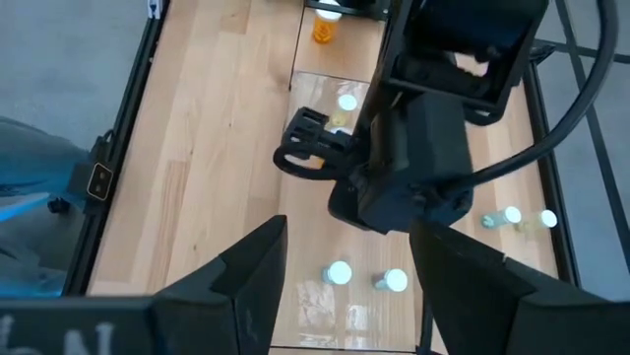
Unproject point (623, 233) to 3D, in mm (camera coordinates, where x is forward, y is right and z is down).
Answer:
(1559, 1535, 282)

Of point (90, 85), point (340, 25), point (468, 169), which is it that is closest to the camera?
point (468, 169)

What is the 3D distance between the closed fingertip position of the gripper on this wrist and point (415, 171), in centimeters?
7.3

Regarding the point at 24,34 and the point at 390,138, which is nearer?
the point at 390,138

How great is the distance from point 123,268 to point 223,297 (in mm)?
453

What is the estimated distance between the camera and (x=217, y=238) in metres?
0.461

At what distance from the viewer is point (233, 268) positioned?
6.9 centimetres

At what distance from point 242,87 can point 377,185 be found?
42.8 cm

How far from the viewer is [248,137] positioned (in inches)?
20.47

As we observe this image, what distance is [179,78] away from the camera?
1.757ft

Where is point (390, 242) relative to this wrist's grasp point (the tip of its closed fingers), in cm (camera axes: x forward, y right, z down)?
(34.6, 9.9, 7.5)

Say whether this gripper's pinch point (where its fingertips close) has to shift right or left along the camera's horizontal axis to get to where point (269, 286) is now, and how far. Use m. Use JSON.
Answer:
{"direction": "left", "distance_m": 0.022}

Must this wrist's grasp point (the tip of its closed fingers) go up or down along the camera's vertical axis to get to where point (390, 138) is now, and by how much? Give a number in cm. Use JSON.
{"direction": "up", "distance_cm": 4.0}

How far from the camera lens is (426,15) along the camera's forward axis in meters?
0.169

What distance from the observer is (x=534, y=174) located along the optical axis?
23.15 inches

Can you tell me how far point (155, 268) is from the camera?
1.428 ft

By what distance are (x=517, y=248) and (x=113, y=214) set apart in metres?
0.637

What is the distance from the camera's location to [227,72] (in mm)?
553

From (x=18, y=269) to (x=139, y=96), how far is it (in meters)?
0.627

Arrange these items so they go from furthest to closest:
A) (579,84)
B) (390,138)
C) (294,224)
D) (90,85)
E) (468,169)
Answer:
(579,84) > (90,85) > (294,224) > (390,138) > (468,169)

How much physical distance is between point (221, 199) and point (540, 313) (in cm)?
46.4

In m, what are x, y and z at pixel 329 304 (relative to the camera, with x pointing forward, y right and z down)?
(0.413, 0.020, 0.166)

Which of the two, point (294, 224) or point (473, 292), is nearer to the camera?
point (473, 292)

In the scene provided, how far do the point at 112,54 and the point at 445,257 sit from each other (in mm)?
1712

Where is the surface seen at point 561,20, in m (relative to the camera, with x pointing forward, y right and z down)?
(2.043, 1.611, -1.012)

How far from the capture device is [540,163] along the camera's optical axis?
59.2 cm
